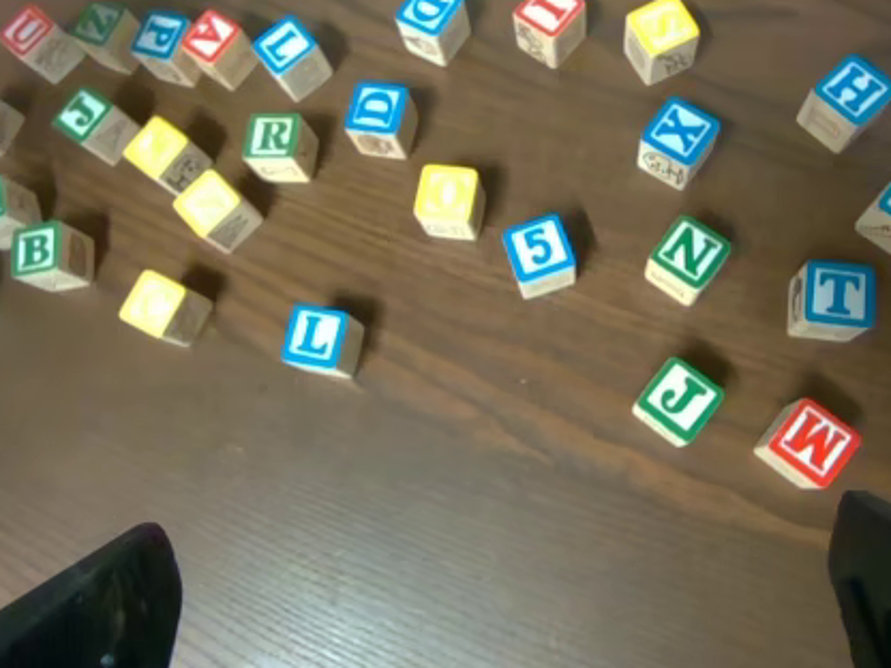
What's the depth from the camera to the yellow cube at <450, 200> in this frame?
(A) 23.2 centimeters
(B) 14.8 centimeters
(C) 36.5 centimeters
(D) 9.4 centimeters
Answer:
(C)
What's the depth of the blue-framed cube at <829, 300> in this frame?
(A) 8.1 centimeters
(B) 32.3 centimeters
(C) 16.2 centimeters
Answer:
(B)
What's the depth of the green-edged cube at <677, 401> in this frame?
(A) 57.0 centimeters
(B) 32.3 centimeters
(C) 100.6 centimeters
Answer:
(B)
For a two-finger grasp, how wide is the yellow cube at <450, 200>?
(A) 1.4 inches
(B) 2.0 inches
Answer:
(A)
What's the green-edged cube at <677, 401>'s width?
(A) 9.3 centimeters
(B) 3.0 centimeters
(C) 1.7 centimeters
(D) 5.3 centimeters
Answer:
(B)
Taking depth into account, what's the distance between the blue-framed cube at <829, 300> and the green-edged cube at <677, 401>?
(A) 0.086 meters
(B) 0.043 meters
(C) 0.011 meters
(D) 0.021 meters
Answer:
(A)
